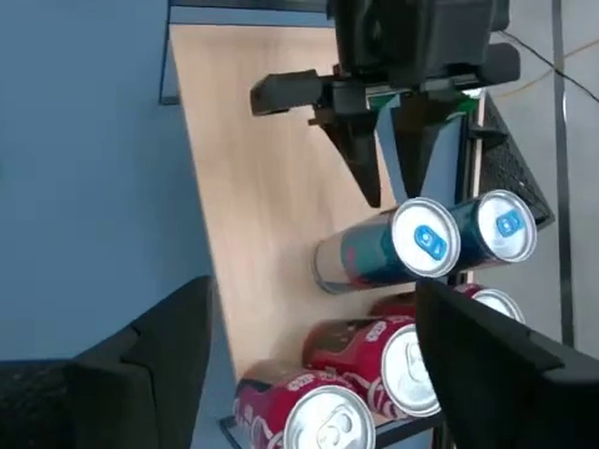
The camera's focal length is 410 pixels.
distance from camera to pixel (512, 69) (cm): 28.0
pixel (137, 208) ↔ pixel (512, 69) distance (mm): 392
